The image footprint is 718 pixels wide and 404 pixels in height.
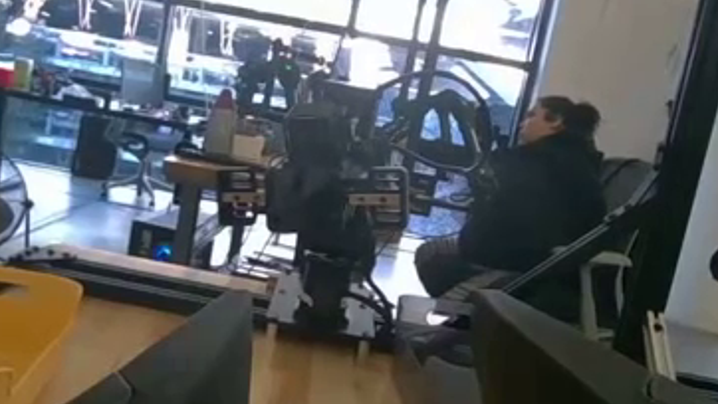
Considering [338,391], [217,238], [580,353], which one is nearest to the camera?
[580,353]

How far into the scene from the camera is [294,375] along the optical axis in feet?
2.13

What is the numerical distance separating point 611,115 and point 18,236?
3740 mm

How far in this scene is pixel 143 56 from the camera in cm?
446.4

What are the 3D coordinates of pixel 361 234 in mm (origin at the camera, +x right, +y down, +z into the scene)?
(2, 38, 742)

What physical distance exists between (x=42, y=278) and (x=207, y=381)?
552mm

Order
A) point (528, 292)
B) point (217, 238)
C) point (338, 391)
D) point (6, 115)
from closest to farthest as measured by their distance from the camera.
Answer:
point (338, 391) < point (528, 292) < point (217, 238) < point (6, 115)

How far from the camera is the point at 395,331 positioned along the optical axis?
741 mm

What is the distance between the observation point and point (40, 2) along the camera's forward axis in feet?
14.50

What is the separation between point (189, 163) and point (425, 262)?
3.186 feet

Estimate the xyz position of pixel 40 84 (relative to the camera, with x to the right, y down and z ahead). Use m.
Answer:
(-2.110, -0.781, 4.099)

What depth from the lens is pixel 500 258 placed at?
217.5cm

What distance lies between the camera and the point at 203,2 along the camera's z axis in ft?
14.59

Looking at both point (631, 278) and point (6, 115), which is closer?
point (631, 278)

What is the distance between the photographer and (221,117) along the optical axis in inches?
87.00

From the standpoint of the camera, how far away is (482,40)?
14.899 feet

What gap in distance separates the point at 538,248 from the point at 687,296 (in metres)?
2.80

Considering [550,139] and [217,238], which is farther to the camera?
[217,238]

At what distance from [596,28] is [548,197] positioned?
279.4 cm

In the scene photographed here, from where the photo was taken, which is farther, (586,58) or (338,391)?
(586,58)

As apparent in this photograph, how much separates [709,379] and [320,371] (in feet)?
1.68

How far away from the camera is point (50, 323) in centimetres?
55.3

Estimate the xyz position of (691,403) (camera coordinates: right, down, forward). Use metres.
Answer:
(0.035, 0.021, 0.070)
